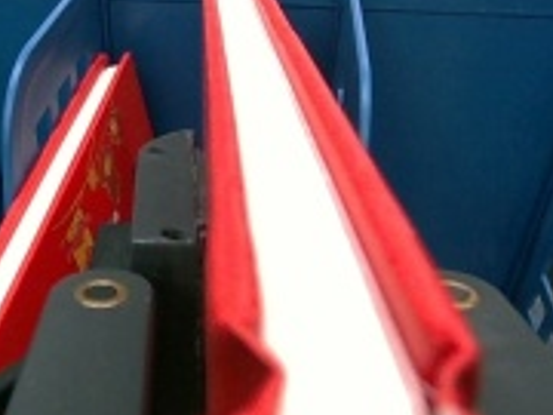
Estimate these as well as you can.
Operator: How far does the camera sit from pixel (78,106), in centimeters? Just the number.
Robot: 19.2
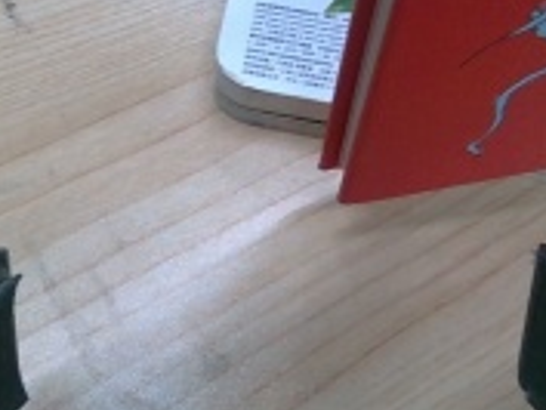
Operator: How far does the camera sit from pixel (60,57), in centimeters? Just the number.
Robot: 15.5
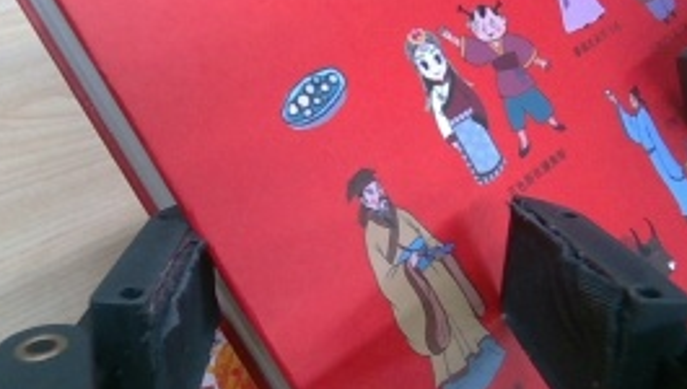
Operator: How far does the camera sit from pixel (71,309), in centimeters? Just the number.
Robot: 16.9
